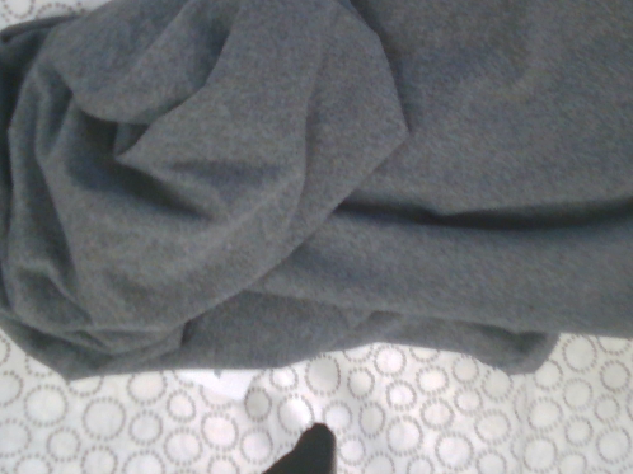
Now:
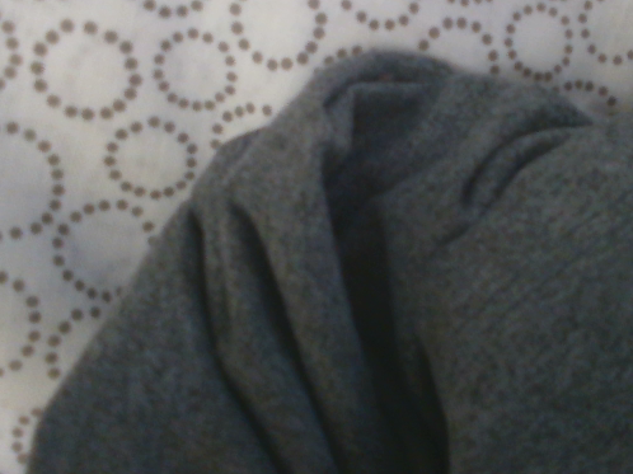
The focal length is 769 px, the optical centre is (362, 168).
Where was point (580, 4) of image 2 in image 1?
out of view
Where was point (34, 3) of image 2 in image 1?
out of view
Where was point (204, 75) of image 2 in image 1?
out of view
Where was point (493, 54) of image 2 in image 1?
out of view
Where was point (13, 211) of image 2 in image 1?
out of view
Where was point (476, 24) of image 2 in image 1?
out of view
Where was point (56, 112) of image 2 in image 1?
out of view
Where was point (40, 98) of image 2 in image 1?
out of view
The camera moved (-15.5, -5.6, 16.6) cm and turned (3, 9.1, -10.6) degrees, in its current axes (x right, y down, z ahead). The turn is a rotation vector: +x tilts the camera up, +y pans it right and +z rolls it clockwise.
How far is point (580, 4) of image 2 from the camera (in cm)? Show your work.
Same point in image 1: out of view, so can't triangulate
Depth ≈ 13.0 cm
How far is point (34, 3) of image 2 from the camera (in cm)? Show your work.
Same point in image 1: out of view, so can't triangulate
Depth ≈ 11.2 cm
